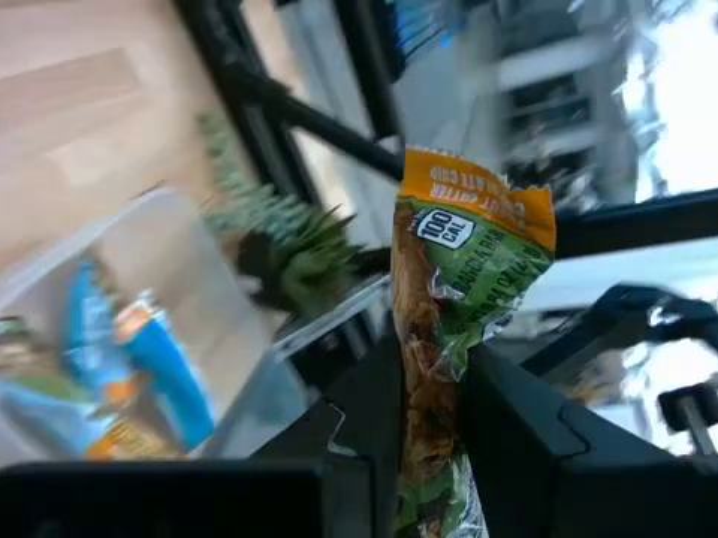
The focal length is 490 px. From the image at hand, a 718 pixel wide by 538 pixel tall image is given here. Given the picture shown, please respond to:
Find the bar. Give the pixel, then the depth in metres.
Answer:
(459,301), 0.090 metres

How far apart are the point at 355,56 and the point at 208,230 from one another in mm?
442

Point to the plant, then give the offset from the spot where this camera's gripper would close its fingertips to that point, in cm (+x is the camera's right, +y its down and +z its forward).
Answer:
(284, 239), offset (-7.6, -4.4, 29.2)

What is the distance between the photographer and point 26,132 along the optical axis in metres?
0.29

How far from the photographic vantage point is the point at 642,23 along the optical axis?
342.2cm

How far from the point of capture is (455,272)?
0.09m

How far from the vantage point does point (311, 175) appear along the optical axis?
1.849ft

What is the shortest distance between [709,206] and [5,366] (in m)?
0.47

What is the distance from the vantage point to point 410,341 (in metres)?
0.09

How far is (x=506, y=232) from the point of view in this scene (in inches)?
3.62

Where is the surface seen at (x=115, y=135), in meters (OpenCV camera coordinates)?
(-0.170, -0.094, 0.347)

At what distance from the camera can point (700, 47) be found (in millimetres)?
3260

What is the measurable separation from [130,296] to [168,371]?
0.07m

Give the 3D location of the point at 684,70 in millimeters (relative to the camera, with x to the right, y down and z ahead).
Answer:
(2357, -1437, 3364)

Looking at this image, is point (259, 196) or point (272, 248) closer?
point (272, 248)

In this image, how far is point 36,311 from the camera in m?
0.28

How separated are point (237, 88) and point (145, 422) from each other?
0.30 meters

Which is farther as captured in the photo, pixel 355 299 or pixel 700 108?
pixel 700 108

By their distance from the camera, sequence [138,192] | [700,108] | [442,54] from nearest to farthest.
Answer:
[138,192] → [442,54] → [700,108]
